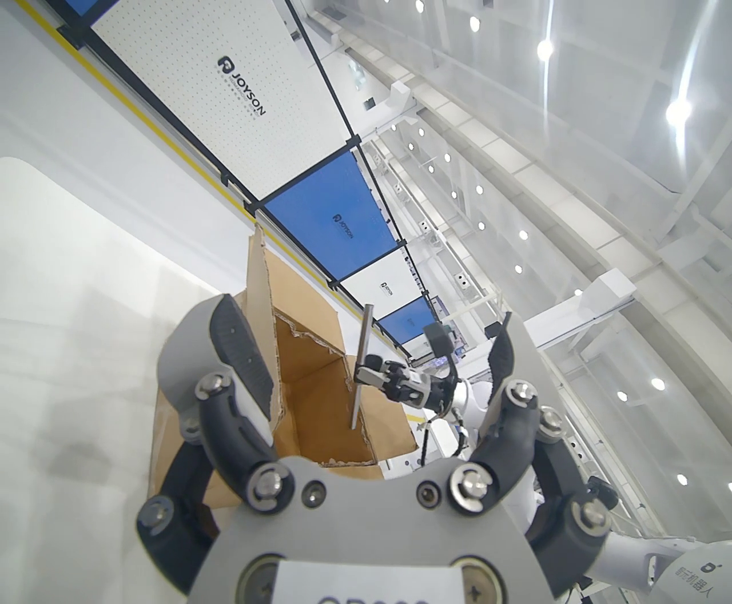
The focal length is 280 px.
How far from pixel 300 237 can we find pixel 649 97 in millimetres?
4819

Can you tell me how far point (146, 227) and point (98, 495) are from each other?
57.09 inches

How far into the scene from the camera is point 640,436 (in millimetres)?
5288

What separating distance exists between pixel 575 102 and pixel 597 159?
39.35 inches

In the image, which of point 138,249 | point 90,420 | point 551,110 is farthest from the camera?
point 551,110

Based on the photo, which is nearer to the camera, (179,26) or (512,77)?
(179,26)

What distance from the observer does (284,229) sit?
276.5cm

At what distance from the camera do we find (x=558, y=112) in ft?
14.76

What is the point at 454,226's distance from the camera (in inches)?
305.45

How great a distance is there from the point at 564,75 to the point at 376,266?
4.32 meters

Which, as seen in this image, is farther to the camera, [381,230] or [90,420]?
[381,230]

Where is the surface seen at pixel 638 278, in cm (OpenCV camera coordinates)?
(449.3, -39.9, 434.5)

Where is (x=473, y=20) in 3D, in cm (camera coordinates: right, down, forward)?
(192.1, -535.3, 477.8)

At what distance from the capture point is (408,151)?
8119mm

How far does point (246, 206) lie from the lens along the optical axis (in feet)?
7.96

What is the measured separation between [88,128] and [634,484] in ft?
30.74

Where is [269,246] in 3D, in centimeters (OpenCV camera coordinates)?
(-93.0, -50.9, 246.8)

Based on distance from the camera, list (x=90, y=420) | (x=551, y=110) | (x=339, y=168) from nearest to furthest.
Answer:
(x=90, y=420) → (x=339, y=168) → (x=551, y=110)

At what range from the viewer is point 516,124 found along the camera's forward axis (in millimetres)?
5426

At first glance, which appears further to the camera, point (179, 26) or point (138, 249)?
point (179, 26)

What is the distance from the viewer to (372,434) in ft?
1.78

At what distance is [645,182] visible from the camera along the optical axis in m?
3.83

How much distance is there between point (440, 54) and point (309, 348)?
8.13 metres
